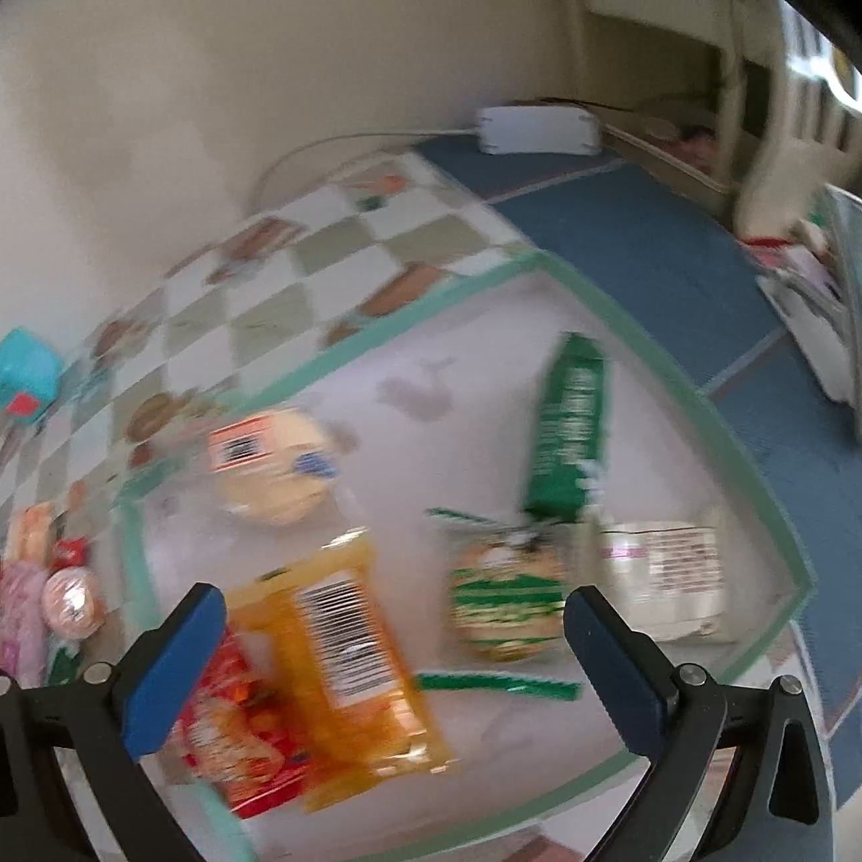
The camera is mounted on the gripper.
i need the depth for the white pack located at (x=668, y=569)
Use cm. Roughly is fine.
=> 13 centimetres
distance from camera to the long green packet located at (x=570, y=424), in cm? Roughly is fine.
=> 14 centimetres
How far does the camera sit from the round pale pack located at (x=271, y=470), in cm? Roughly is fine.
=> 16 centimetres
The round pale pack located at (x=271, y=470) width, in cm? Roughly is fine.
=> 5 centimetres
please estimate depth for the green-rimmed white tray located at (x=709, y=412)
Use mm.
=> 141 millimetres
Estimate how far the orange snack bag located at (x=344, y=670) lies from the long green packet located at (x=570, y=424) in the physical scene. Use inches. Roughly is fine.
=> 5 inches
